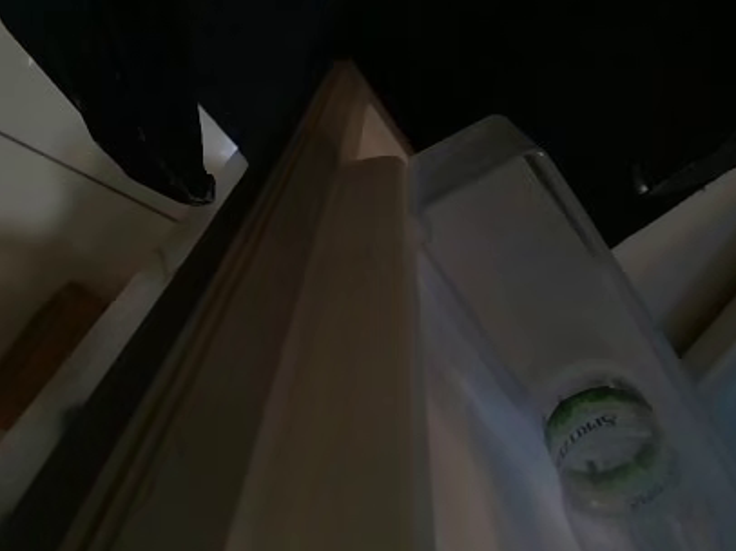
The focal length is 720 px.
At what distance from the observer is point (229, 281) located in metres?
0.18

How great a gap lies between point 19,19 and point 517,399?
350 mm

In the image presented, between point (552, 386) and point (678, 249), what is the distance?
1.524ft

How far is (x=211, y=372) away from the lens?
0.14 m

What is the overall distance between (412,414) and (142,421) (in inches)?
2.36

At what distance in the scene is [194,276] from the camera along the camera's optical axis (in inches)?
7.06

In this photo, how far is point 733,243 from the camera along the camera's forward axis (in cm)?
76.3

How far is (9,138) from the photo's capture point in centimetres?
74.4

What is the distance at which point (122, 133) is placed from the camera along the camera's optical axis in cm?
9.8

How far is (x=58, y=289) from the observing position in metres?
0.82

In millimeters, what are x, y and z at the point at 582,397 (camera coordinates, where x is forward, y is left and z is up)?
(361, -108, -62)

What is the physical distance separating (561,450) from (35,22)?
326mm

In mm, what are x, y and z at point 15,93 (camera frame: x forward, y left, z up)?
(724, 357, 184)

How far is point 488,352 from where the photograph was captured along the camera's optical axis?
15.37 inches

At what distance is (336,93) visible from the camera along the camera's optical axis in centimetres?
49.1

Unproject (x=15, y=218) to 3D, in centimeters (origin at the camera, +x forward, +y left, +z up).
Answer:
(78.3, 38.7, 6.2)

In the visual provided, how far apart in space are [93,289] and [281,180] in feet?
2.02

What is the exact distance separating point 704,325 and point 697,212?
12.6 cm
